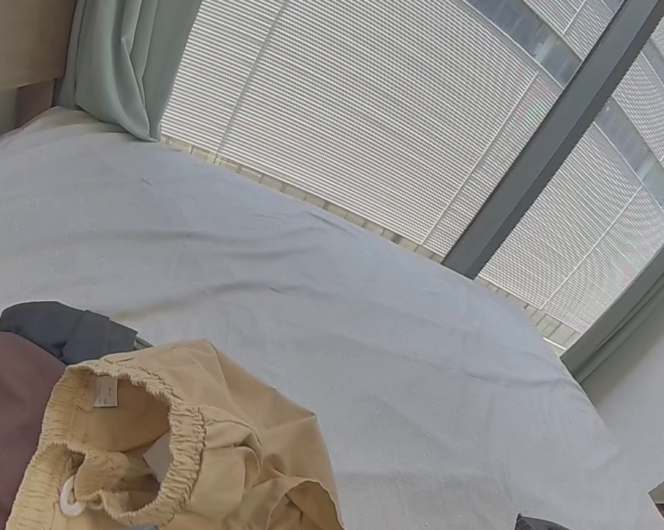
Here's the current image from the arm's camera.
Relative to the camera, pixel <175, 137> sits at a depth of 117.8 cm.
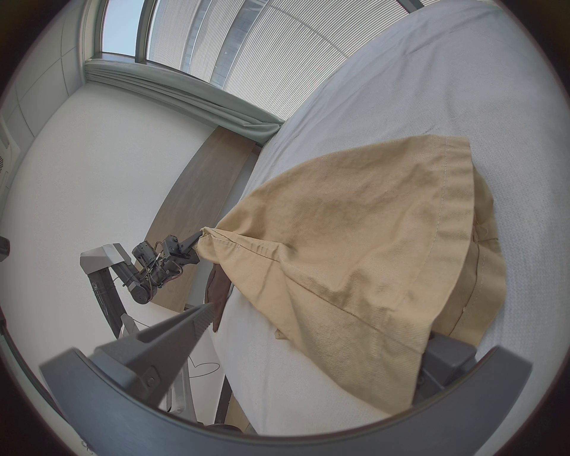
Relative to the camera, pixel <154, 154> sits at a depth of 89.7 cm.
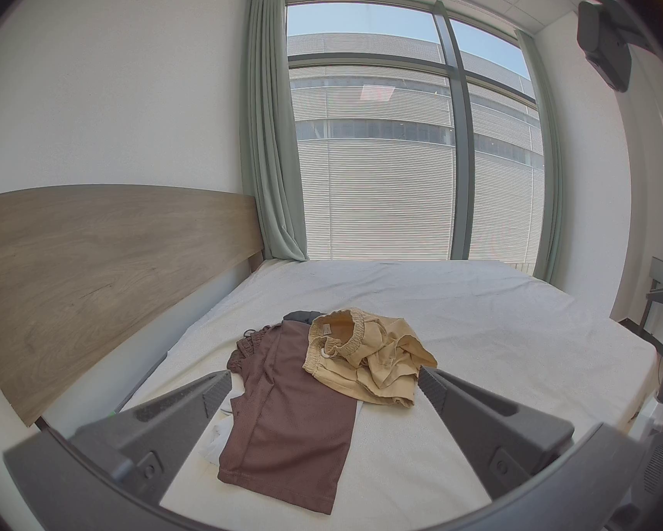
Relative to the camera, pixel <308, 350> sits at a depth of 43.4 cm.
